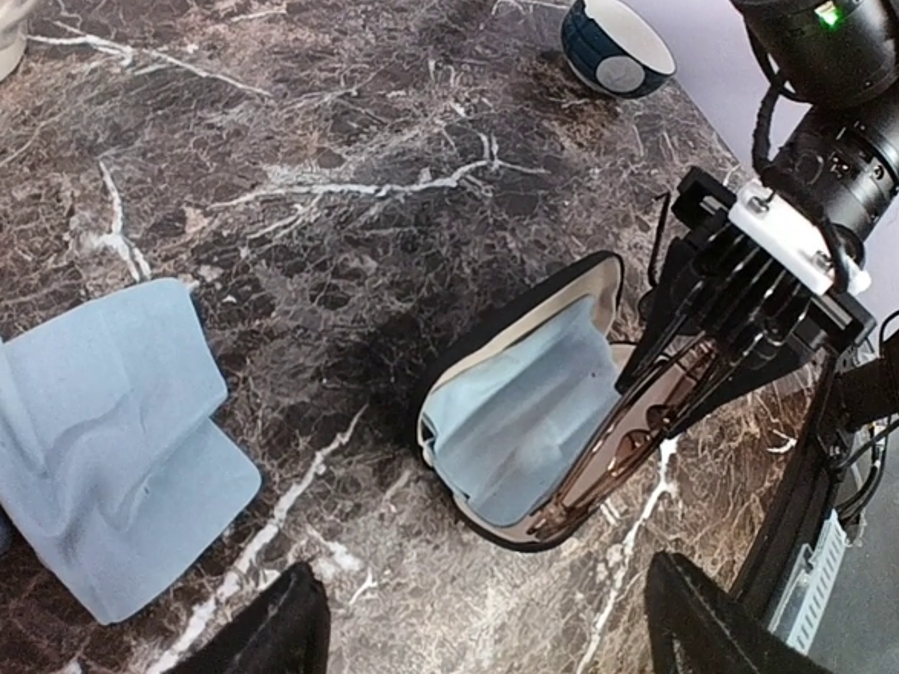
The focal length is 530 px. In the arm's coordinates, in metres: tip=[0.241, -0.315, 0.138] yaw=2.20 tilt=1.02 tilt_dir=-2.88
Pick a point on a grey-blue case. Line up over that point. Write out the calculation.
Grey-blue case: pixel (115, 446)
Where the gripper would land: (328, 573)
Offset right in the image ≈ -0.091 m
Offset up in the image ≈ 0.035 m
Image right, in the arm's axes = (cos(yaw), sin(yaw)) = (cos(2.20), sin(2.20)) = (-0.589, 0.808)
Image up, in the arm's axes = (-sin(yaw), cos(yaw)) = (-0.808, -0.589)
Move = offset right × image right + offset up × image up = -0.091 × (-0.589, 0.808) + 0.035 × (-0.808, -0.589) = (0.025, -0.094) m
Goal = tip + move = (0.241, -0.315) + (0.025, -0.094) = (0.266, -0.409) m
Length of the move = √(0.025² + (-0.094)²) = 0.097 m
Already lined up (within 0.02 m)? 0.097 ≥ 0.02, so no
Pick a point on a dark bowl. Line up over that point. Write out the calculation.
Dark bowl: pixel (616, 43)
Where the gripper would land: (328, 573)
Offset right in the image ≈ 0.165 m
Offset up in the image ≈ 0.382 m
Image right, in the arm's axes = (cos(yaw), sin(yaw)) = (cos(2.20), sin(2.20)) = (-0.589, 0.808)
Image up, in the arm's axes = (-sin(yaw), cos(yaw)) = (-0.808, -0.589)
Move = offset right × image right + offset up × image up = 0.165 × (-0.589, 0.808) + 0.382 × (-0.808, -0.589) = (-0.406, -0.092) m
Goal = tip + move = (0.241, -0.315) + (-0.406, -0.092) = (-0.165, -0.407) m
Length of the move = √((-0.406)² + (-0.092)²) = 0.416 m
Already lined up (within 0.02 m)? 0.416 ≥ 0.02, so no
